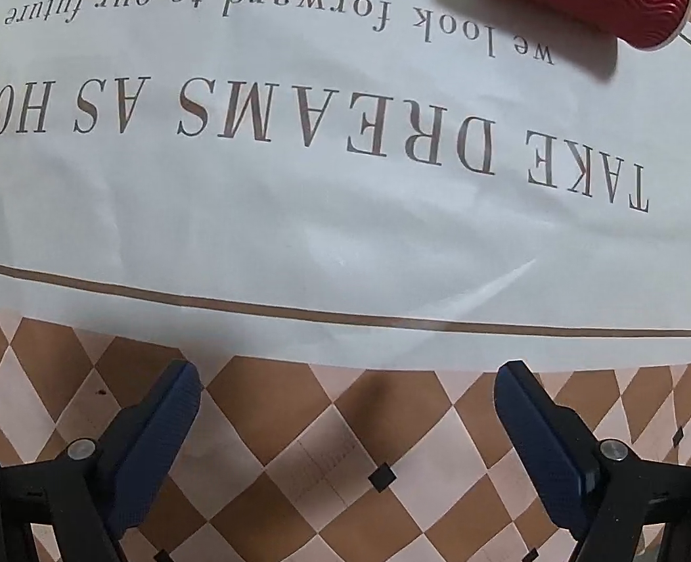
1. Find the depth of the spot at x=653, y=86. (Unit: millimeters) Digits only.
193
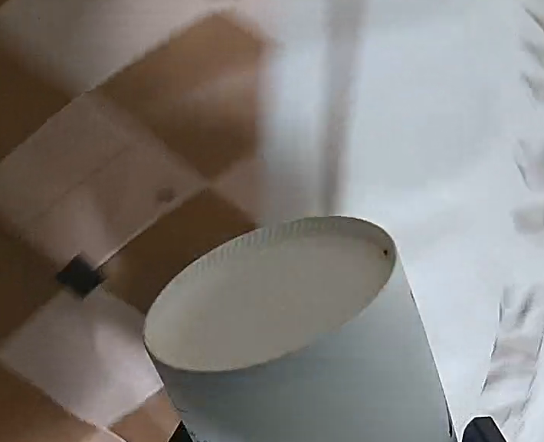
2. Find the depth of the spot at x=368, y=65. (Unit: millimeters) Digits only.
155
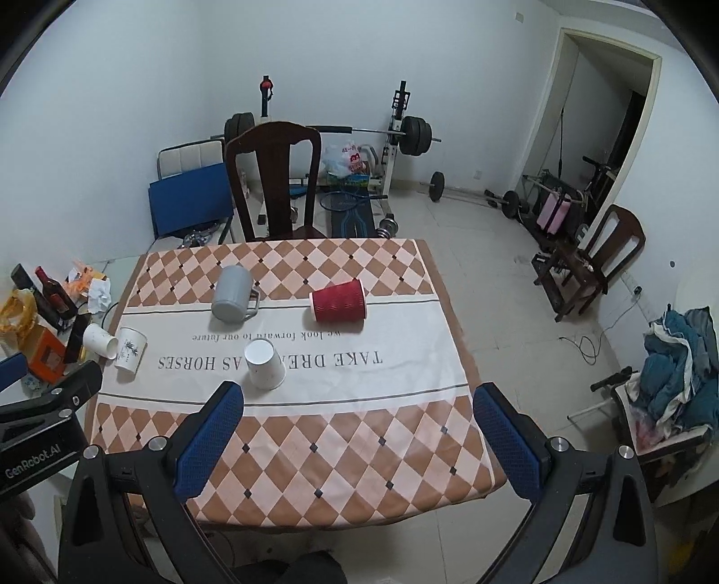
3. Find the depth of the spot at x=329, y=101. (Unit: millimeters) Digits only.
1833
